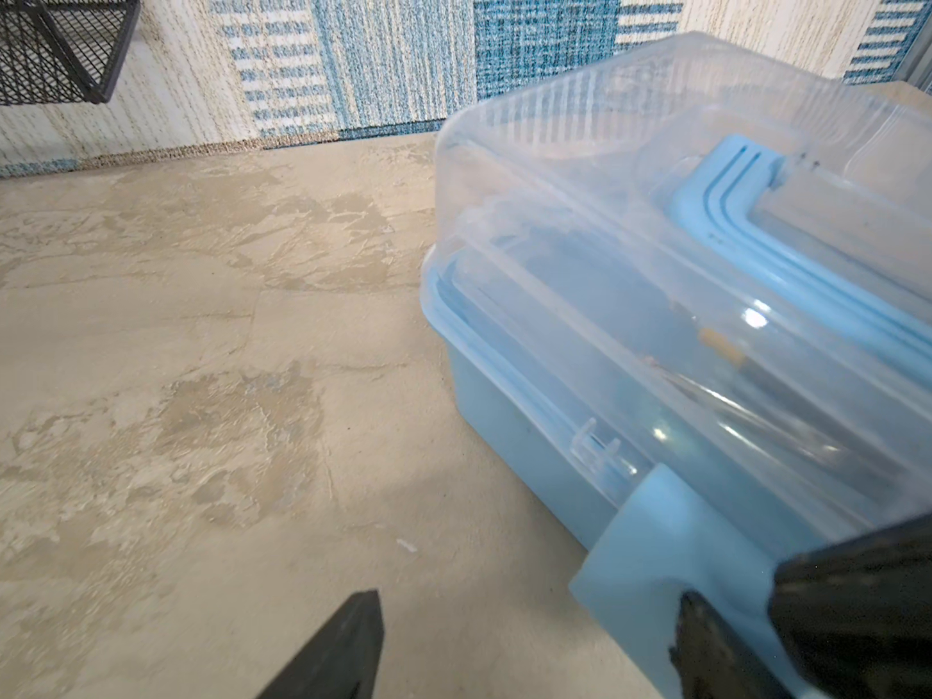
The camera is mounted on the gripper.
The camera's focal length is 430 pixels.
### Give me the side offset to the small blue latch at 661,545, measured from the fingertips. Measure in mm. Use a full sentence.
The arm's lateral step to align the jaws with the small blue latch at 661,545 is 32 millimetres right.

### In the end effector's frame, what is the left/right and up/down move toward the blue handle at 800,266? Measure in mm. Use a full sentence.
To center the blue handle at 800,266 on the tool axis, the gripper moves 62 millimetres right and 64 millimetres up.

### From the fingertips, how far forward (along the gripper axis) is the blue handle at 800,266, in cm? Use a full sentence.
The fingertips would come level with the blue handle at 800,266 after a forward move of 3.3 centimetres.

